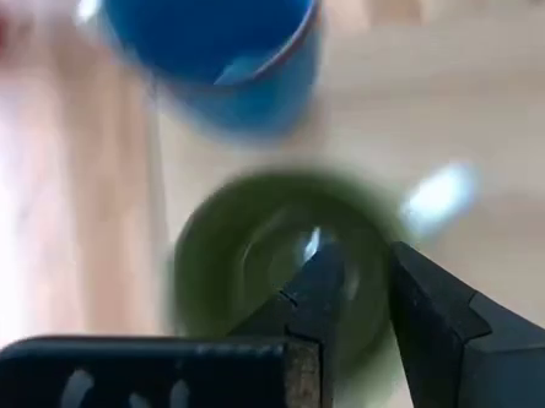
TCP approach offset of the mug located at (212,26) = 3.5 in
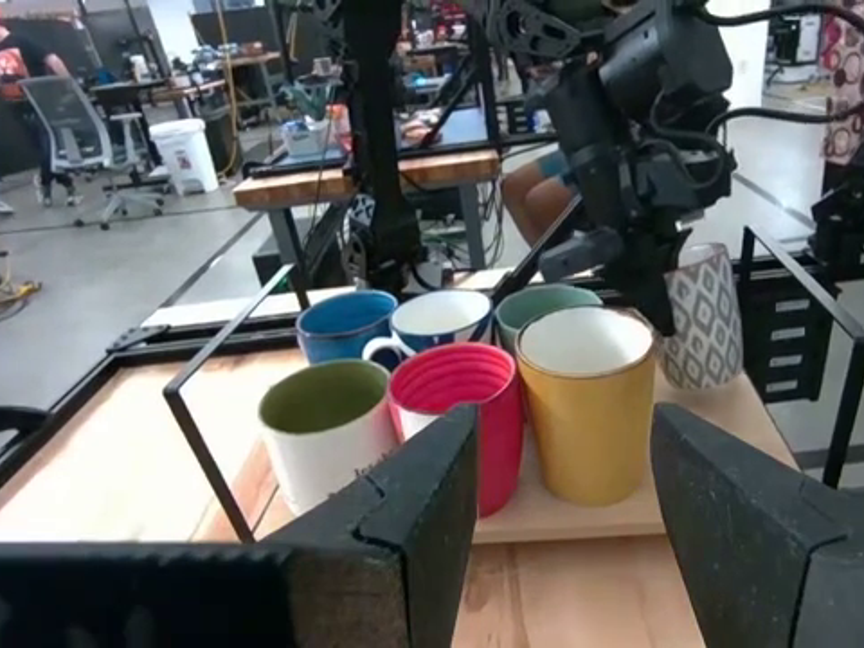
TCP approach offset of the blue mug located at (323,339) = 13.4 in
